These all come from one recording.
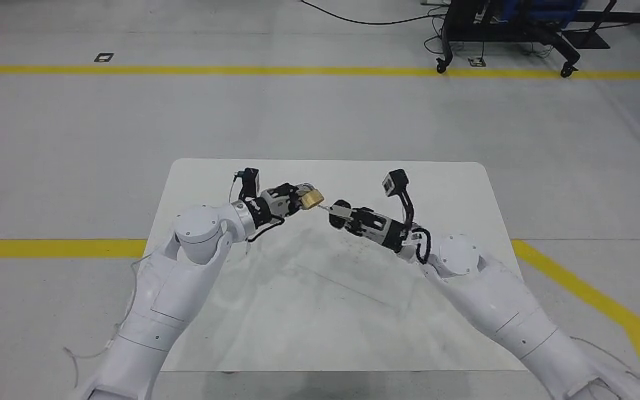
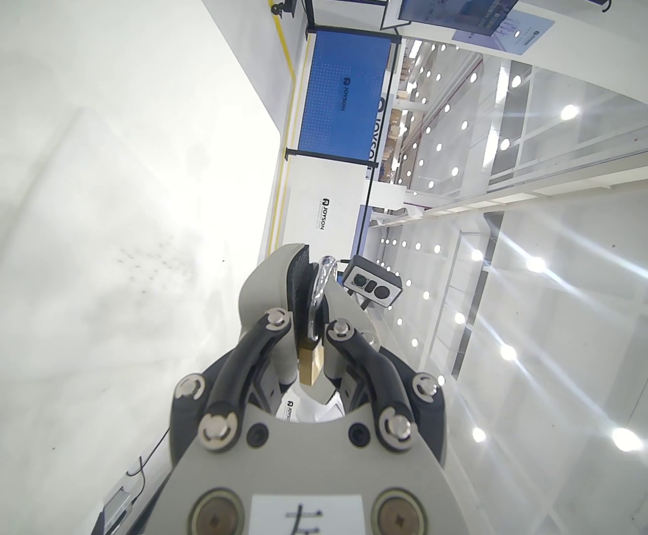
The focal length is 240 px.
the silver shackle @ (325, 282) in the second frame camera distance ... 0.11 m
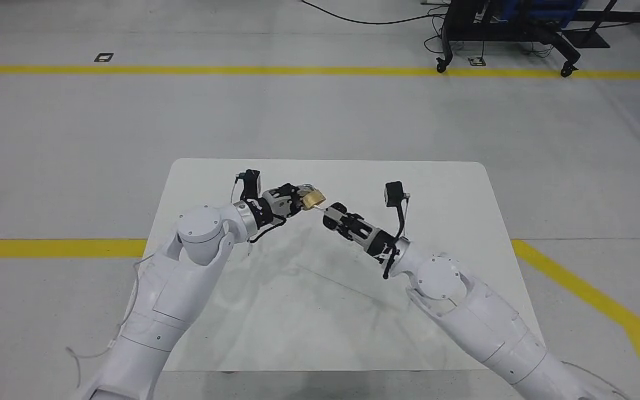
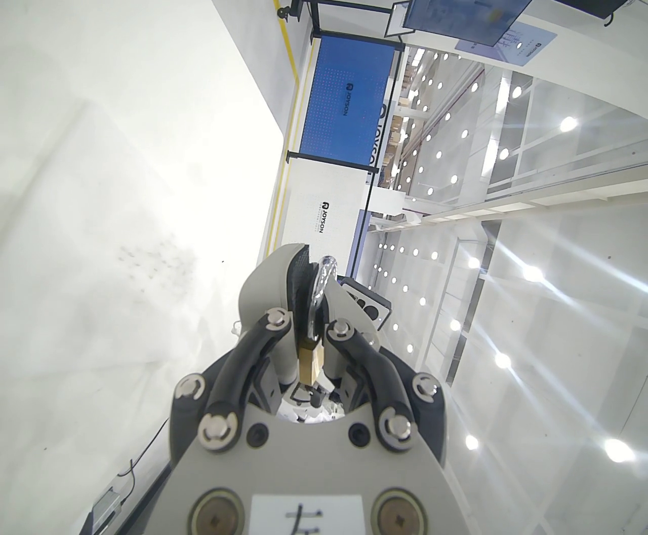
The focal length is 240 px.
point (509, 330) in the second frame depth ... 4.09 m
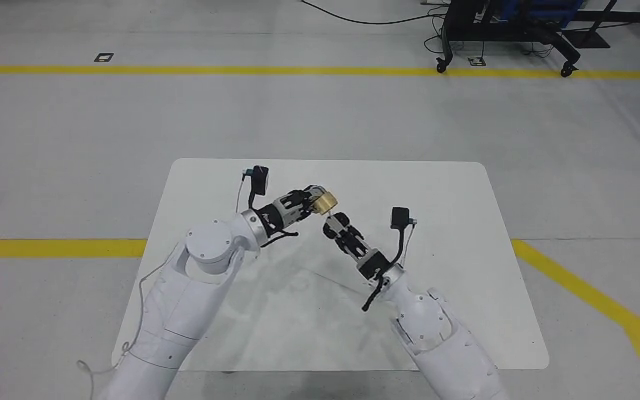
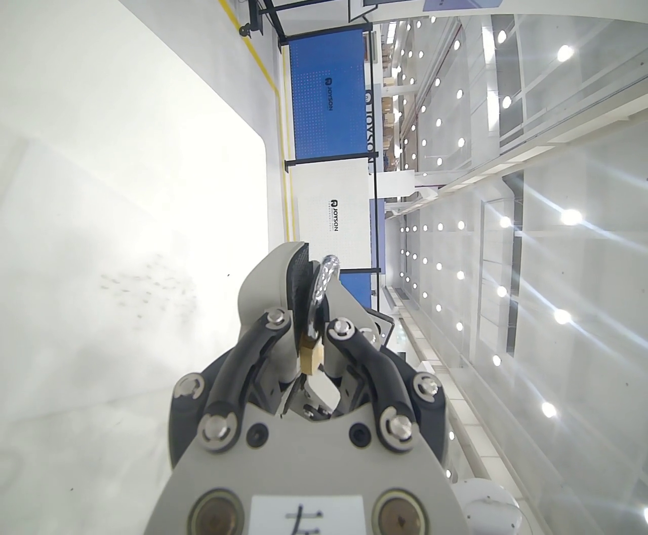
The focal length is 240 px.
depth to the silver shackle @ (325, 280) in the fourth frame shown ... 0.11 m
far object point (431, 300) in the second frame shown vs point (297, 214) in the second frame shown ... point (431, 300) in the second frame shown
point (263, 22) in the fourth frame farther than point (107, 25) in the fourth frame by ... 1.45 m
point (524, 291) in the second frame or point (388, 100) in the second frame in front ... point (388, 100) in the second frame
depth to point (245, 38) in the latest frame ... 1.91 m
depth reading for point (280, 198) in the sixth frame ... 2.88 m
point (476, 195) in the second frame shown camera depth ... 4.79 m
